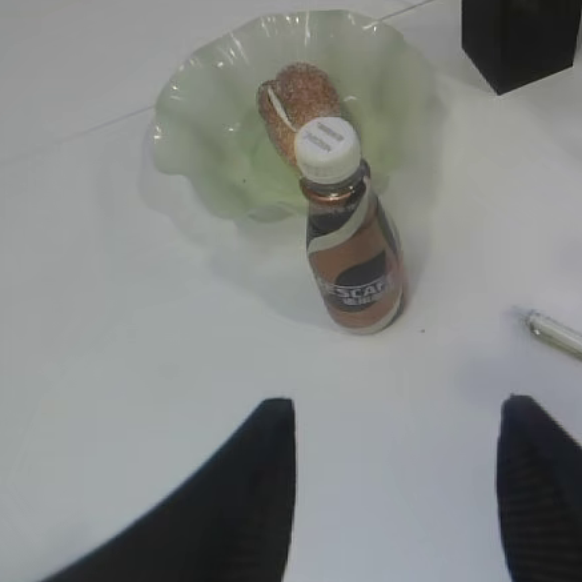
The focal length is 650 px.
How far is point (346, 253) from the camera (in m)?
0.363
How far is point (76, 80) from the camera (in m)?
0.614
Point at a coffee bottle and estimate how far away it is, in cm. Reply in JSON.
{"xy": [350, 240], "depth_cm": 35.6}
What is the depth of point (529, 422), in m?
0.105
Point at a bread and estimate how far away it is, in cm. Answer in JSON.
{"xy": [300, 96], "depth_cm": 48.0}
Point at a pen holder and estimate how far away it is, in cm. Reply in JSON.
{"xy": [520, 16], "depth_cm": 48.9}
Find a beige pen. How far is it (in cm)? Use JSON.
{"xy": [546, 329], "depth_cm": 41.9}
